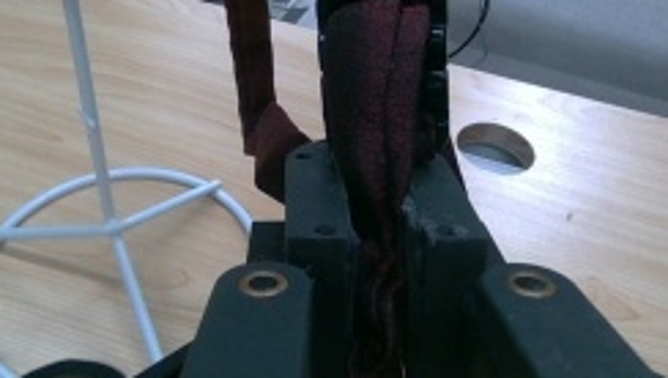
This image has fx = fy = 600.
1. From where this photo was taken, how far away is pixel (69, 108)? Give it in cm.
~36.4 cm
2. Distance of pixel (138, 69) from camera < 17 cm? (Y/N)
N
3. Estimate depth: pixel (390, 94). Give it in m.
~0.089 m
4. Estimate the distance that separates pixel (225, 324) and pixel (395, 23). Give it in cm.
~5.0 cm
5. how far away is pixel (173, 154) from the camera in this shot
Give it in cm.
~34.2 cm
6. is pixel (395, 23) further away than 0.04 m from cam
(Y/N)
Y
